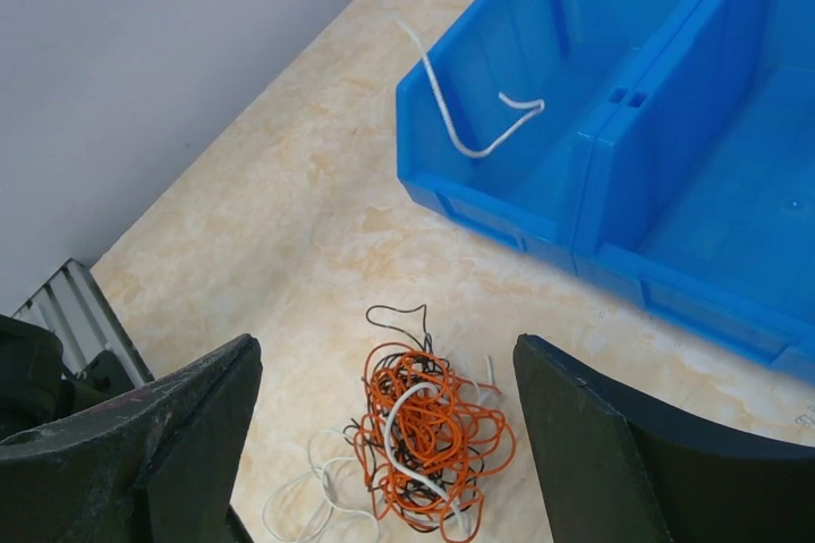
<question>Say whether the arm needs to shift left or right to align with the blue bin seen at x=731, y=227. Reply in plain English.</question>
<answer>Measured against the claw, the blue bin seen at x=731, y=227 lies right.</answer>
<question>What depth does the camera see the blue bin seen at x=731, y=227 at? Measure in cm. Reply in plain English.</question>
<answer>In this image, the depth of the blue bin seen at x=731, y=227 is roughly 31 centimeters.</answer>
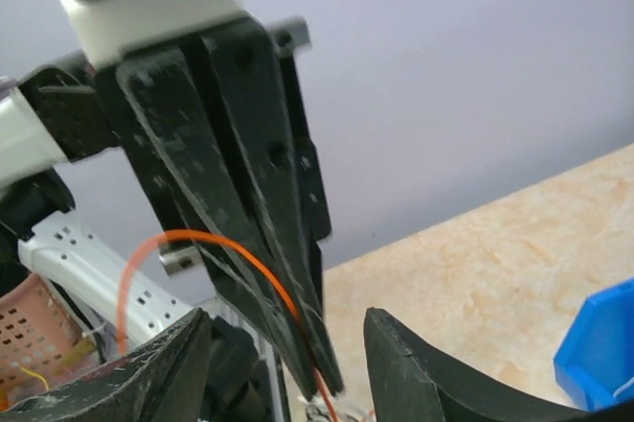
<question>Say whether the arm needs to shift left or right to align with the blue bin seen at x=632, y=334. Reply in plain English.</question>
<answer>Measured against the claw, the blue bin lies right.</answer>
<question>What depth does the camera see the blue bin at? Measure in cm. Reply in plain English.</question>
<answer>In this image, the depth of the blue bin is roughly 39 centimeters.</answer>
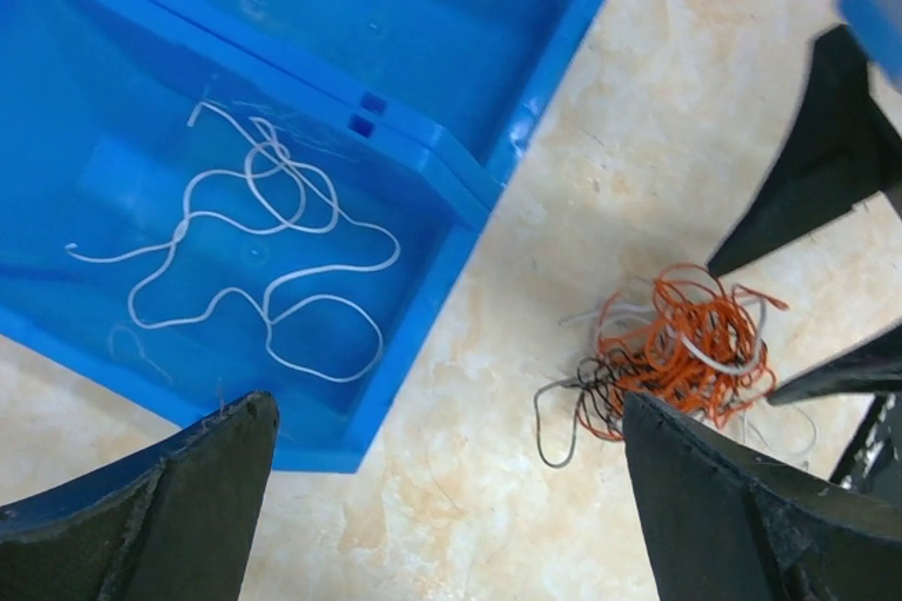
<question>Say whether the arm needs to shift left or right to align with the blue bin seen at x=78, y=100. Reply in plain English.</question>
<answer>Measured against the claw, the blue bin seen at x=78, y=100 lies left.</answer>
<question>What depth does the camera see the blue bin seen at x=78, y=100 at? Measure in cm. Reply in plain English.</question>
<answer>In this image, the depth of the blue bin seen at x=78, y=100 is roughly 32 centimeters.</answer>
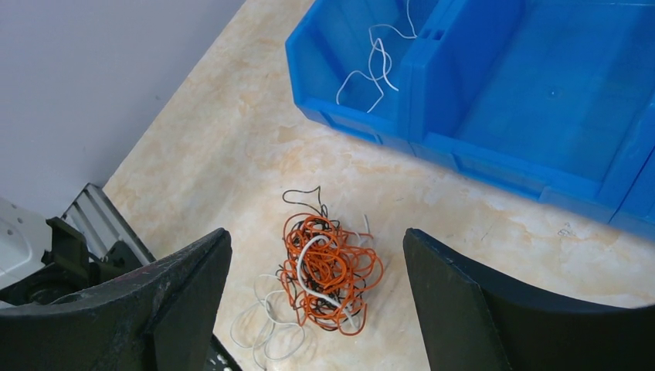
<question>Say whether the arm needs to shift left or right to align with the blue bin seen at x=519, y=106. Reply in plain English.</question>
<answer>Measured against the claw, the blue bin seen at x=519, y=106 lies right.</answer>
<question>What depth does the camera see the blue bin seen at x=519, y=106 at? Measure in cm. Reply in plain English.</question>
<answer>In this image, the depth of the blue bin seen at x=519, y=106 is roughly 32 centimeters.</answer>
